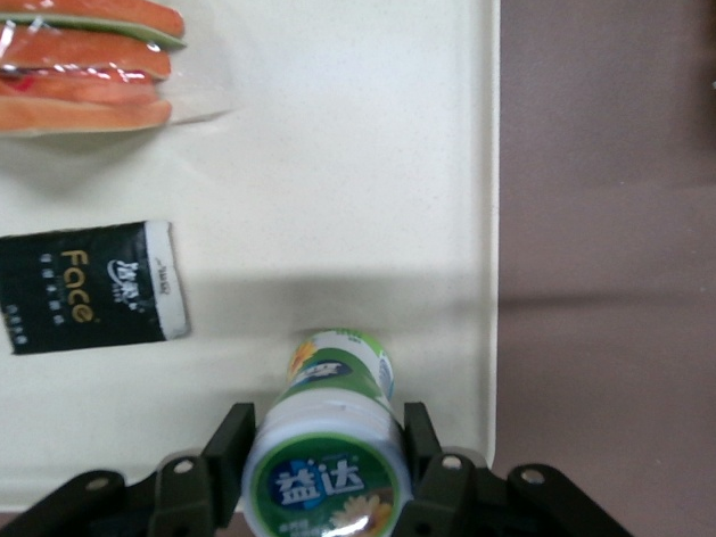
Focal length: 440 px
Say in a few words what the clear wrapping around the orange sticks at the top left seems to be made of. Thin transparent plastic
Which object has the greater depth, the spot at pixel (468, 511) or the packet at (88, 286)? packet at (88, 286)
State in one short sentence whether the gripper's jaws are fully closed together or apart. The gripper's jaws are apart, with an object between them.
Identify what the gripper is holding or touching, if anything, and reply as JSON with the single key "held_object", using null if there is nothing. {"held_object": "white and green bottle with Chinese text on its lid"}
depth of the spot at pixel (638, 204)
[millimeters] 201
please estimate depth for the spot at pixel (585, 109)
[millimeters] 196
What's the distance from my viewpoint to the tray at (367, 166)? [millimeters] 203
